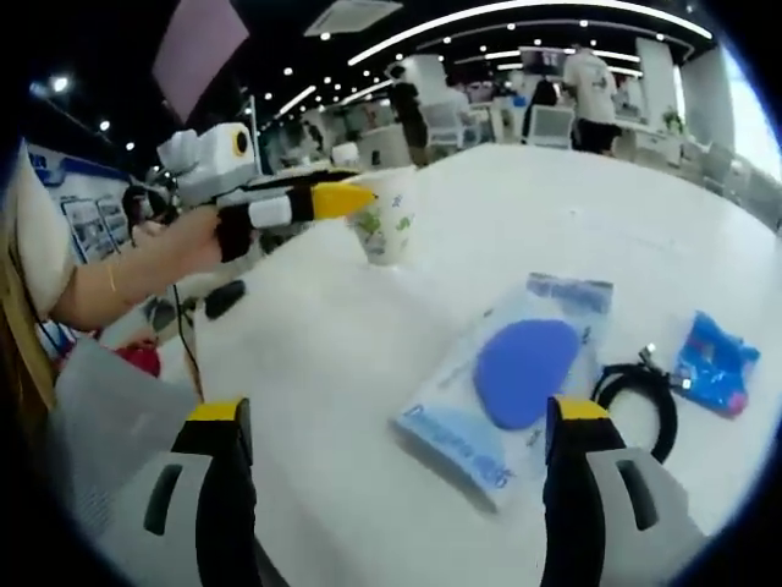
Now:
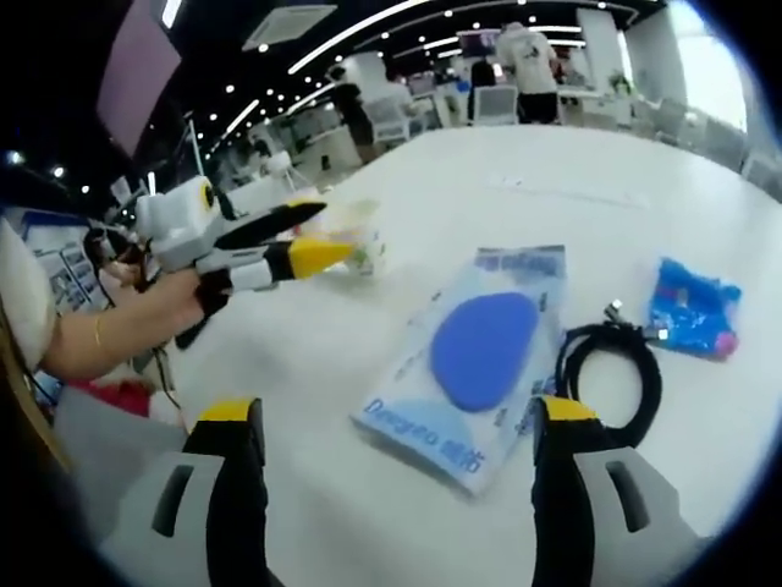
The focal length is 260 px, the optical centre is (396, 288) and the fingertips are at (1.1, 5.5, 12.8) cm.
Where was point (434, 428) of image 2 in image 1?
[470, 441]
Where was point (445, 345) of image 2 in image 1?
[491, 361]
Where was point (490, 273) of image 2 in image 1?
[540, 299]
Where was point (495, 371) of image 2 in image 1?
[534, 394]
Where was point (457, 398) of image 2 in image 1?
[495, 414]
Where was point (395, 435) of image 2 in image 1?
[433, 443]
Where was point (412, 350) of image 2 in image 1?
[458, 361]
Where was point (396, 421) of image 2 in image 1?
[435, 429]
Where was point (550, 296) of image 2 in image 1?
[593, 330]
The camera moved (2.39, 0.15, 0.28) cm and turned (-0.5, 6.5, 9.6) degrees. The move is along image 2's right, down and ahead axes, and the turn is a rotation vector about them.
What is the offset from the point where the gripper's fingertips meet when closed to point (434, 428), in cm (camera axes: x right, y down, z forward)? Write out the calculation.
Match in image 1: (470, 441)
Lens distortion: too large to triangulate
Depth ≈ 14.7 cm
Right of the camera ≈ 2.4 cm
Down from the camera ≈ 8.9 cm
Offset = (right, down, depth) - fingertips = (2.4, 8.9, 14.7) - (1.1, 5.5, 12.8) = (1.3, 3.4, 1.9) cm
Would closing now pinch that exact spot? no
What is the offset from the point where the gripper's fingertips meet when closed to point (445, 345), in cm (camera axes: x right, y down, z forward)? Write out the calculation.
Match in image 1: (491, 361)
Lens distortion: too large to triangulate
Depth ≈ 19.6 cm
Right of the camera = (x - centre x) * depth / focal length = (445 - 396) * 19.6 / 260 = 3.7 cm
Down from the camera = (y - centre y) * depth / focal length = (345 - 288) * 19.6 / 260 = 4.3 cm
Offset = (right, down, depth) - fingertips = (3.7, 4.3, 19.6) - (1.1, 5.5, 12.8) = (2.6, -1.2, 6.8) cm
Would closing now pinch that exact spot? no
